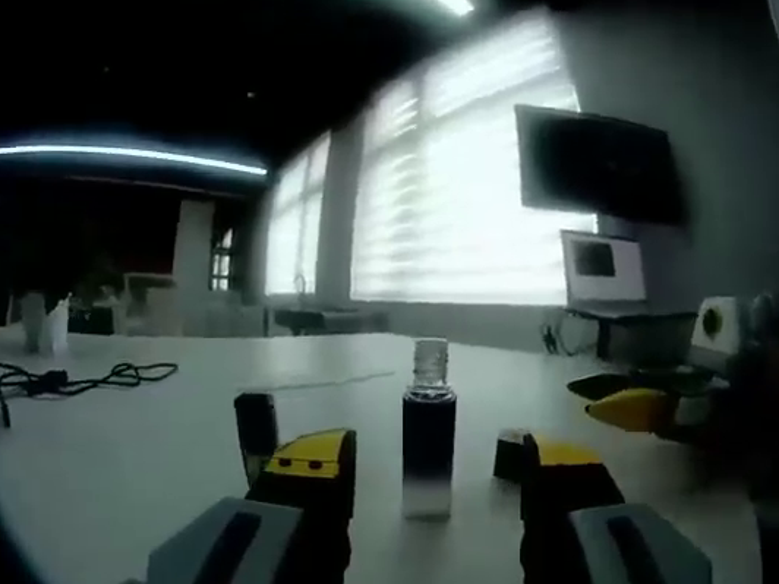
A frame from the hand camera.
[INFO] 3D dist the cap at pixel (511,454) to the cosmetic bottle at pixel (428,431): 10.3 cm
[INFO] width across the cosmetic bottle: 2.9 cm
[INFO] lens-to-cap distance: 22.2 cm
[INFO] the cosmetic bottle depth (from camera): 16.3 cm
